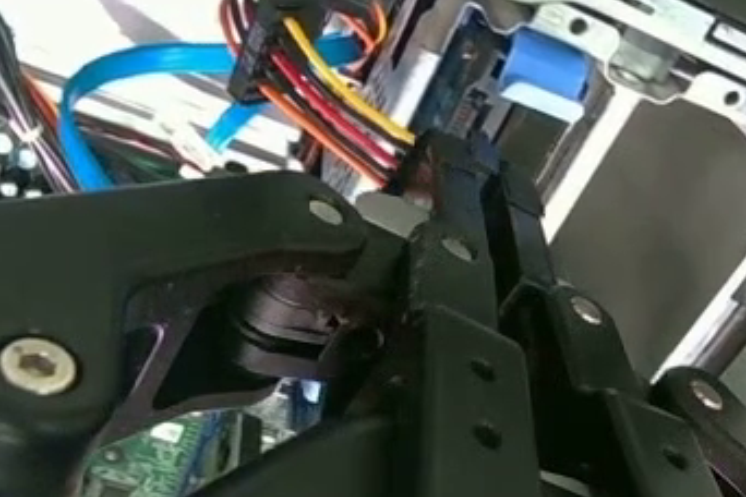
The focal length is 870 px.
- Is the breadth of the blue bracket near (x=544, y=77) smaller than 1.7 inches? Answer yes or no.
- yes
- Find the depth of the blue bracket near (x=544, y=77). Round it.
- Depth: 17 centimetres.
